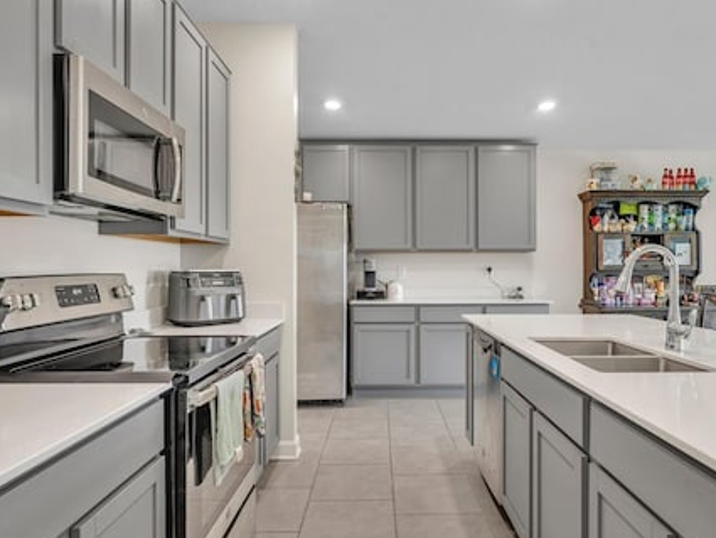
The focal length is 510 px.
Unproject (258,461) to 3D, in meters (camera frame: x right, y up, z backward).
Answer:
(-0.48, -0.93, -2.49)

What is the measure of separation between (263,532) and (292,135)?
2.15 metres

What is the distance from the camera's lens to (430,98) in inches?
158

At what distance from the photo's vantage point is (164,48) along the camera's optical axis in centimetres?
217

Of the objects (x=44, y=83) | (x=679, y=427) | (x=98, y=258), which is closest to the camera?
(x=679, y=427)

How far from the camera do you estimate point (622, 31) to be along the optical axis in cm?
288

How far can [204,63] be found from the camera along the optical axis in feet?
8.63

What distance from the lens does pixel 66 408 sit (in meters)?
1.14

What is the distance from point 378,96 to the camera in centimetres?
399

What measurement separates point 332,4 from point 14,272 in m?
1.97

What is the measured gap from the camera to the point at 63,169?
1.47 m

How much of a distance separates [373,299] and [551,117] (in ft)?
7.73

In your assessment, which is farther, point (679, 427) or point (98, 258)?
point (98, 258)

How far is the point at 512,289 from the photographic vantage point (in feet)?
17.6

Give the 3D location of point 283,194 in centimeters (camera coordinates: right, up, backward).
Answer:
(-44, 44, -310)

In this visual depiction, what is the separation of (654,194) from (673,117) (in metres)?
1.02

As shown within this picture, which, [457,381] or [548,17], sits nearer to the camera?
[548,17]

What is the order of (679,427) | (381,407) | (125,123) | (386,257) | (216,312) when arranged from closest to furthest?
(679,427), (125,123), (216,312), (381,407), (386,257)

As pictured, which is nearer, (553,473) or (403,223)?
(553,473)

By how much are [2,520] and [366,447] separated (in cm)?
272

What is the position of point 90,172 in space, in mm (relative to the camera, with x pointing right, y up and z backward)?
(-770, 276, -1521)

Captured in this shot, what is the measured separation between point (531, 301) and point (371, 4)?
3215 mm

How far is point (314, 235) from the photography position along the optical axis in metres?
4.15
